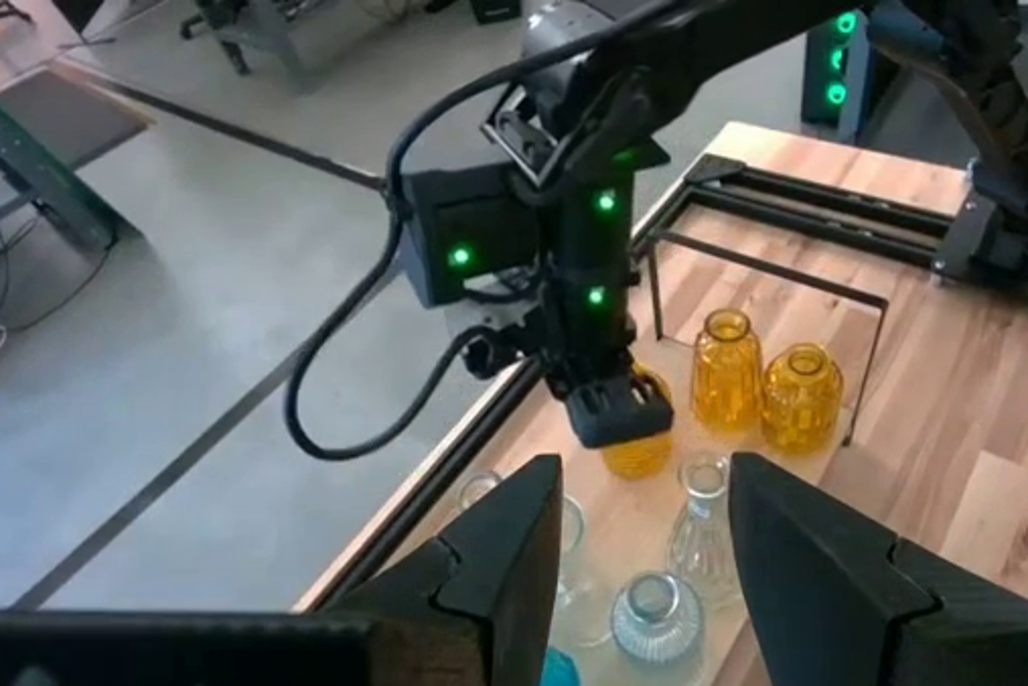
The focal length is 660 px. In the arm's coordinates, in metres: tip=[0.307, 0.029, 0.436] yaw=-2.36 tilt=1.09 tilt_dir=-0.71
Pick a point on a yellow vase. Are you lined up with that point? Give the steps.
Yellow vase: at (803, 376)
Going straight down, the gripper lands: below the image
Error right in the image ≈ 0.102 m
Error up in the image ≈ 0.270 m
Image right, in the arm's axes = (cos(yaw), sin(yaw)) = (cos(-2.36), sin(-2.36)) = (-0.710, -0.704)
Image up, in the arm's axes = (-sin(yaw), cos(yaw)) = (0.704, -0.710)
Move = error right × image right + error up × image up = 0.102 × (-0.710, -0.704) + 0.270 × (0.704, -0.710) = (0.118, -0.264) m
Goal = tip + move = (0.307, 0.029) + (0.118, -0.264) = (0.425, -0.235) m
Length of the move = √(0.118² + (-0.264)²) = 0.289 m
Lined up (within 0.02 m)? 0.289 ≥ 0.02, so no
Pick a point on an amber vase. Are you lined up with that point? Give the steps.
Amber vase: at (722, 392)
Going straight down, the gripper lands: below the image
Error right in the image ≈ 0.043 m
Error up in the image ≈ 0.291 m
Image right, in the arm's axes = (cos(yaw), sin(yaw)) = (cos(-2.36), sin(-2.36)) = (-0.710, -0.704)
Image up, in the arm's axes = (-sin(yaw), cos(yaw)) = (0.704, -0.710)
Move = error right × image right + error up × image up = 0.043 × (-0.710, -0.704) + 0.291 × (0.704, -0.710) = (0.174, -0.237) m
Goal = tip + move = (0.307, 0.029) + (0.174, -0.237) = (0.481, -0.208) m
Length of the move = √(0.174² + (-0.237)²) = 0.294 m
Lined up (within 0.02 m)? 0.294 ≥ 0.02, so no
